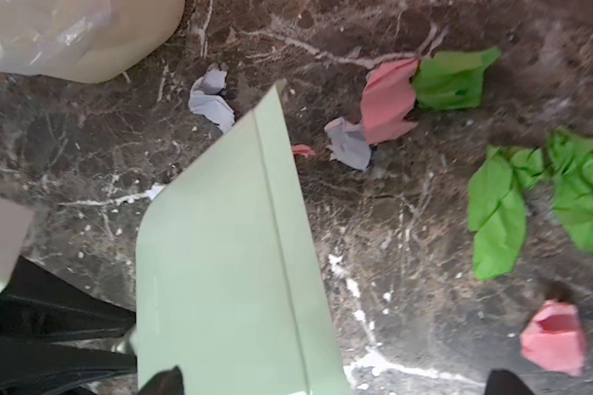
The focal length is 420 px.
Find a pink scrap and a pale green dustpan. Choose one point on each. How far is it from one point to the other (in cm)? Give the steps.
Pink scrap: at (552, 337), depth: about 25.1 cm
Pale green dustpan: at (232, 314), depth: about 15.8 cm
Difference across the image: about 17.6 cm
Depth difference = 25.1 - 15.8 = 9.3 cm
Straight-line distance = sqrt(difference across the image^2 + depth difference^2) = sqrt(17.6^2 + 9.3^2) = 19.9 cm
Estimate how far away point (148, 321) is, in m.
0.192
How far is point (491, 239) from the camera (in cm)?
26.1
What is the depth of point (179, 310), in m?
0.178
